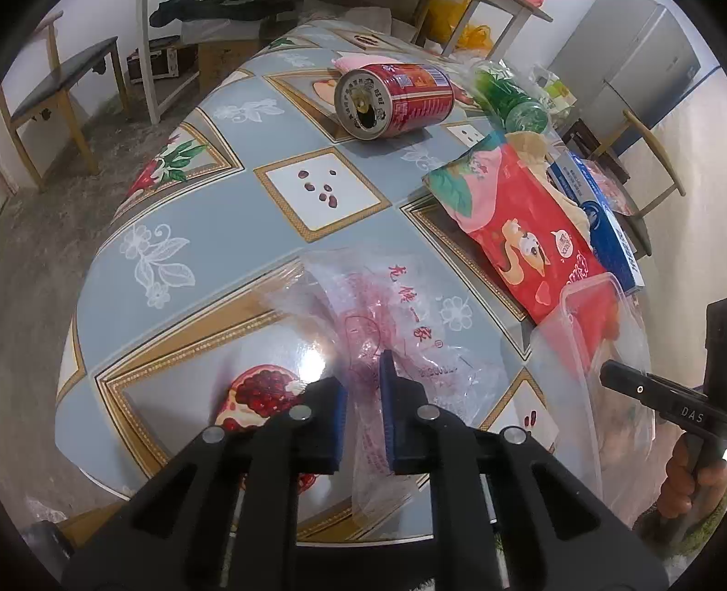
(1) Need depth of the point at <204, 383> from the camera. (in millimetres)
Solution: approximately 108 millimetres
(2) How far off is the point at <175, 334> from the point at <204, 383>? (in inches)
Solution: approximately 1.1 inches
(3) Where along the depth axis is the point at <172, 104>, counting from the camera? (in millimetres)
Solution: approximately 774 millimetres
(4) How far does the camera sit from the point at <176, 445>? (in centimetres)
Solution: approximately 9.1 centimetres
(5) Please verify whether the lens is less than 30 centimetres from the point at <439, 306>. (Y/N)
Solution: Y
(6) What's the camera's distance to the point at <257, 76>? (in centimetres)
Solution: approximately 21.0 centimetres
